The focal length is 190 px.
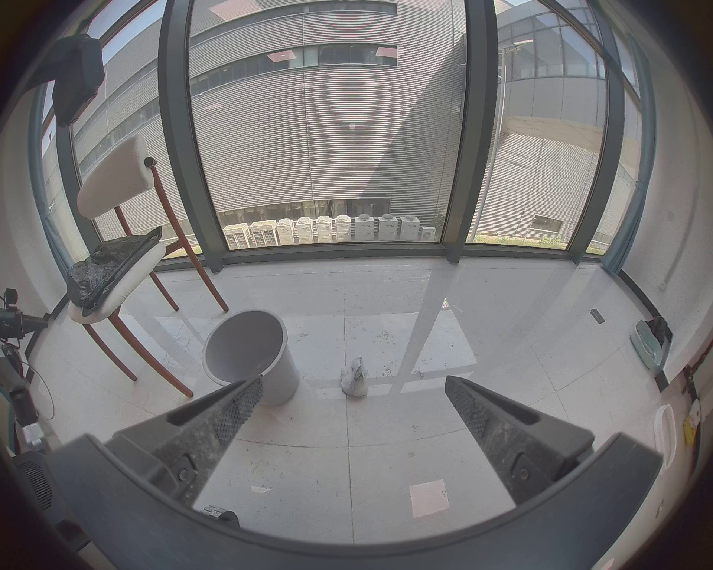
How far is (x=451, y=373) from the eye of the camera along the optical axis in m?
0.419
